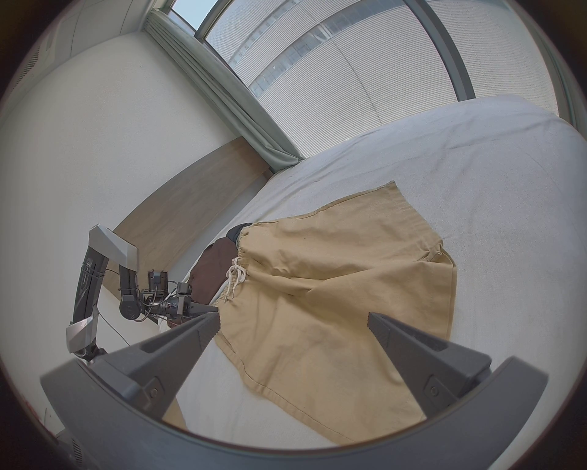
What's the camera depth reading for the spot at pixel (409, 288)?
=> 13.7 cm.
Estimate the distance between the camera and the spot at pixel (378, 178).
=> 37.6 cm.
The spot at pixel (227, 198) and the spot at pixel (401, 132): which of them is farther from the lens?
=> The spot at pixel (227, 198).
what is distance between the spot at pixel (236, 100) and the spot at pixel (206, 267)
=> 124.8 cm.
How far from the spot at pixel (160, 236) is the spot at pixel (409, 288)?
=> 109.0 cm.
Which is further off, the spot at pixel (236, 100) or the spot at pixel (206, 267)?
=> The spot at pixel (236, 100).
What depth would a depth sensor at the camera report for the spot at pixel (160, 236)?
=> 76.3 cm.
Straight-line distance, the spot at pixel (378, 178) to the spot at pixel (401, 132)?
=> 41.5 cm.
